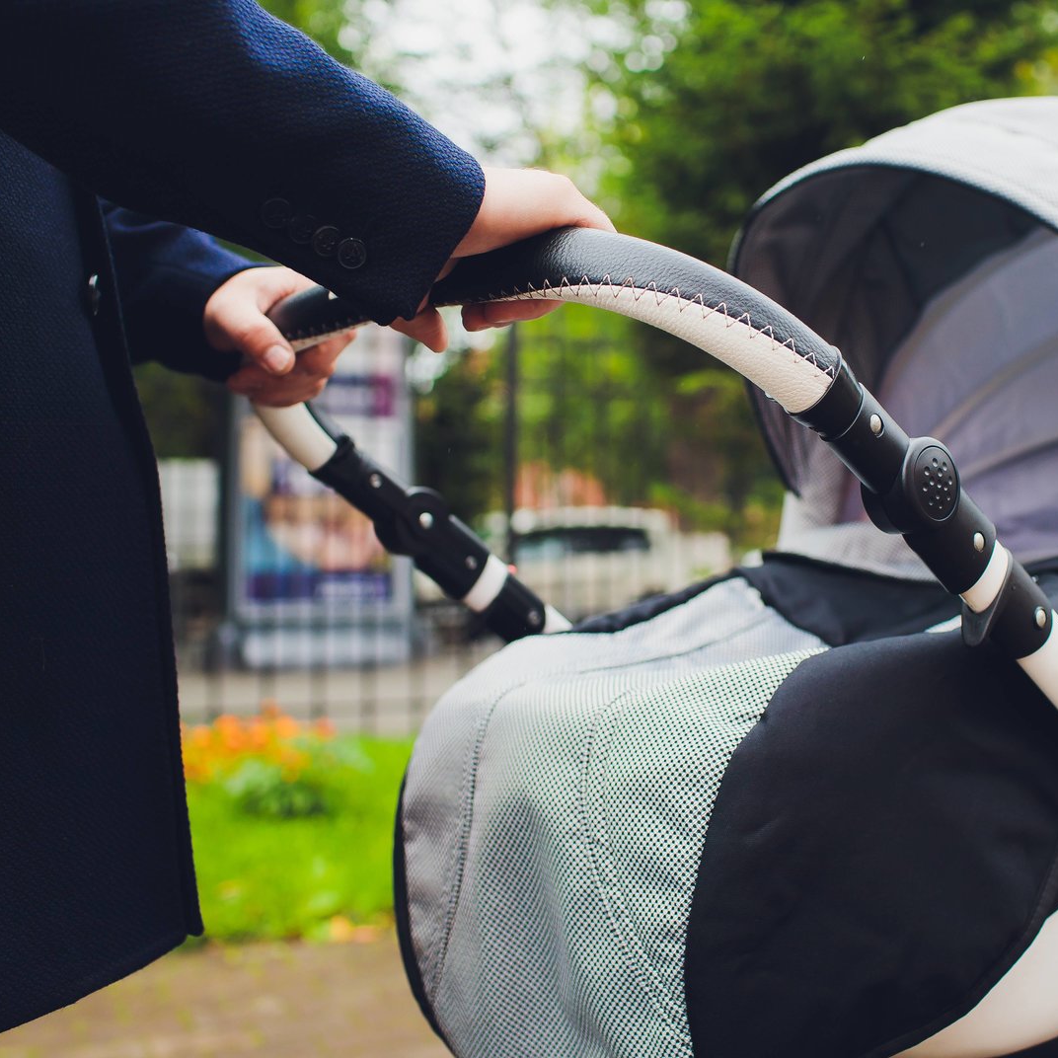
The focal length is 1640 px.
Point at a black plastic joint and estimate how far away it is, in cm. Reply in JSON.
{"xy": [859, 431], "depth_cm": 109.4}
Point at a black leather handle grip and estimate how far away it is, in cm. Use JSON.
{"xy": [622, 290], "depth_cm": 105.0}
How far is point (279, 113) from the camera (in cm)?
97.3
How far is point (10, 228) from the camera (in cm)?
105.1
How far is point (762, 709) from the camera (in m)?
1.144
